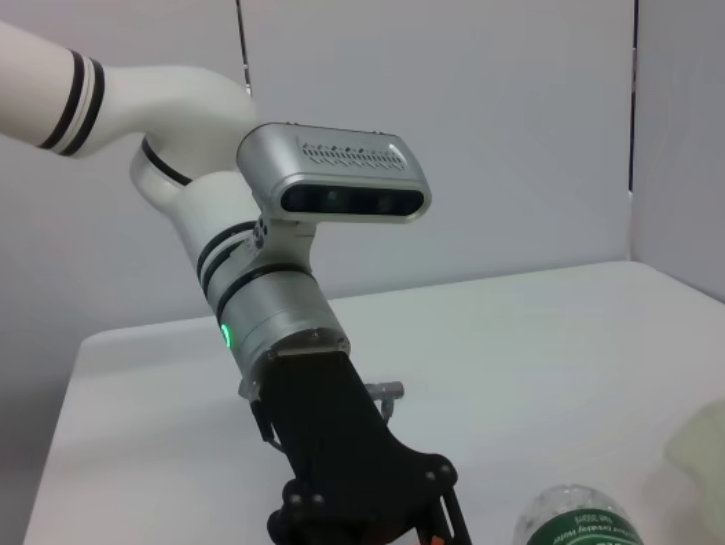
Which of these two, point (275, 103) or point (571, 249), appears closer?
point (275, 103)

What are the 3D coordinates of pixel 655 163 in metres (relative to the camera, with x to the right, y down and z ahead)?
(0.306, -0.114, 0.867)

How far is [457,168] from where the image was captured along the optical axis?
2.851ft

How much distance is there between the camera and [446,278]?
0.90 meters

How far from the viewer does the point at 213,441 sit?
60.2cm

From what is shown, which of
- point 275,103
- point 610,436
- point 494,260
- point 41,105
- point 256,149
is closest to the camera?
point 256,149

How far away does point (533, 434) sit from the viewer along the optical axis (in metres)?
0.58

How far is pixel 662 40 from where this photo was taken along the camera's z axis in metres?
0.83

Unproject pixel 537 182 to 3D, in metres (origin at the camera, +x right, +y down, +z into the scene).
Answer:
(0.188, -0.097, 0.891)

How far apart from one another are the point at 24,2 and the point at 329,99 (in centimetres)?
27.8

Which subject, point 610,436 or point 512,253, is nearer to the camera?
point 610,436

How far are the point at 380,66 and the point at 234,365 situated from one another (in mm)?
324

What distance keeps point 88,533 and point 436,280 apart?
489mm

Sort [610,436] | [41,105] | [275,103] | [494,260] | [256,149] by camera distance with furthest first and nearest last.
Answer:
1. [494,260]
2. [275,103]
3. [610,436]
4. [41,105]
5. [256,149]

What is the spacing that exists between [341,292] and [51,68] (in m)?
0.47

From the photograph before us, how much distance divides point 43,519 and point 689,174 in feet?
2.10

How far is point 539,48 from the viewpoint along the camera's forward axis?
0.85 metres

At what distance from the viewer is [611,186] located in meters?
0.91

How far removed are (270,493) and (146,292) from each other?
362mm

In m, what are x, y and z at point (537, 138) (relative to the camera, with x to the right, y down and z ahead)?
(0.184, -0.142, 0.877)

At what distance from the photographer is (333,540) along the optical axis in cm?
34.2

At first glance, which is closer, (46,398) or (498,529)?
(498,529)

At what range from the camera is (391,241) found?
87.8 centimetres
